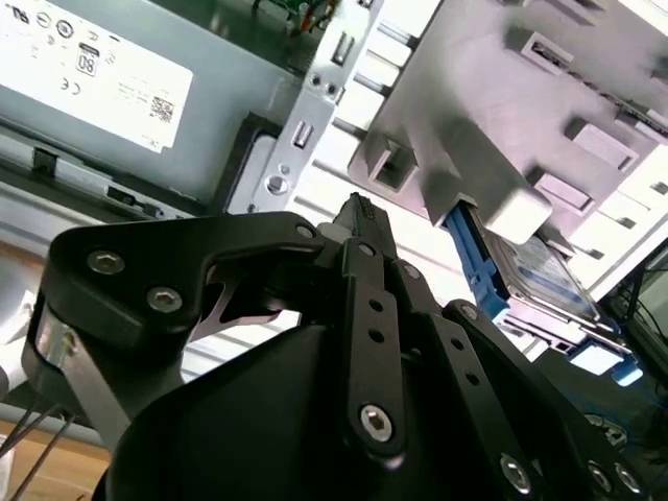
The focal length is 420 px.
**Question:** Less than 300 mm from the camera: is that where pixel column 508, row 305 is?
**Answer:** Yes

**Question:** How far does the camera sit from pixel column 495, row 450 (mm)?
**Answer:** It's roughly 69 mm from the lens.

**Question:** Find the depth of pixel column 513, row 296. (in mm)
**Answer:** 239 mm.

**Question:** depth from camera for pixel column 578, row 39
(in mm)
**Answer:** About 297 mm from the camera.

**Question:** Which is farther away in this picture, pixel column 347, row 360 or pixel column 453, row 330?
**Answer:** Pixel column 453, row 330 is more distant.

**Question:** Determine whether pixel column 193, row 116 is located at a distance greater than 400 mm from the camera.
**Answer:** No

